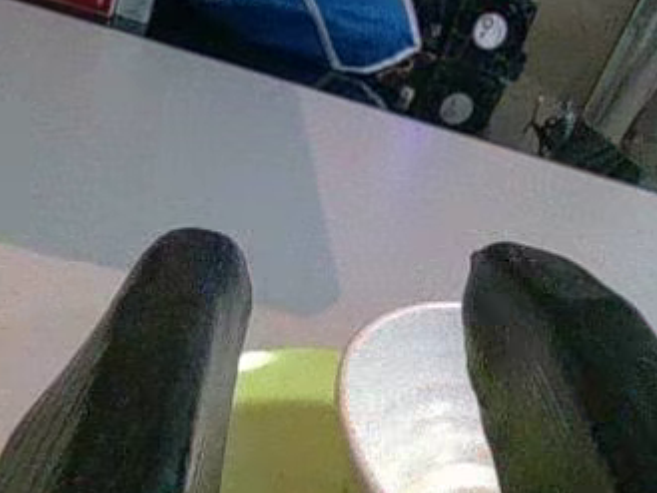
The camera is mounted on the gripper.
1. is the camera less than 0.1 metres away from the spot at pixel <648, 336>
yes
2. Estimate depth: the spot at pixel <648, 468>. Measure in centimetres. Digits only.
6.4
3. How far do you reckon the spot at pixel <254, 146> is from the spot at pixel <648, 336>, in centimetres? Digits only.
51.0
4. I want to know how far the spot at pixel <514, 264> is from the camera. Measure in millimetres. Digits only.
93
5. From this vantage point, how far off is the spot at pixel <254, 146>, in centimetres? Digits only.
57.5
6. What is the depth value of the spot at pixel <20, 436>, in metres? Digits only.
0.067
